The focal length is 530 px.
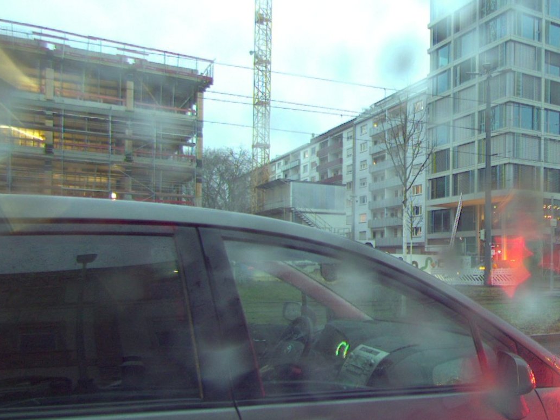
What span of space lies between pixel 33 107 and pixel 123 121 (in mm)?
6647

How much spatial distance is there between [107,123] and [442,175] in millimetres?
37251

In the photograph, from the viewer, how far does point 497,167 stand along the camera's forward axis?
53.9 m

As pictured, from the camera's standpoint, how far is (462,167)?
59127mm

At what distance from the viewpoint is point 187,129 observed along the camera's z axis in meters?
49.5

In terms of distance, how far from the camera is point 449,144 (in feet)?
201

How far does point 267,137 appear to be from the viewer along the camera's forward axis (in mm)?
68028

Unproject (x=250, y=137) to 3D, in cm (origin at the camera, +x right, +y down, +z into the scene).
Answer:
(-341, -860, 6899)

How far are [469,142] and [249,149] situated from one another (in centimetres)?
2694

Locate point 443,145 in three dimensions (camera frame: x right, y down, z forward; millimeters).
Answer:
(19670, -7478, 62975)

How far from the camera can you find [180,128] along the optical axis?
48031mm

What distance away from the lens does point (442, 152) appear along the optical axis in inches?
2469

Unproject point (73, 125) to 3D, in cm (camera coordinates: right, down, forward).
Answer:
(-1695, -669, 4886)

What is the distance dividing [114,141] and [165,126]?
730 centimetres

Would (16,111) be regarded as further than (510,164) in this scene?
No

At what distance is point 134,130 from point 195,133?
697cm

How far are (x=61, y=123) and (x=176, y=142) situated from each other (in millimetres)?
9964

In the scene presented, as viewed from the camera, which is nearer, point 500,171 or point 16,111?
point 16,111

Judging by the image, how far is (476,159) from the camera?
56.7 meters

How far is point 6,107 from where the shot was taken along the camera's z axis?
4101 cm
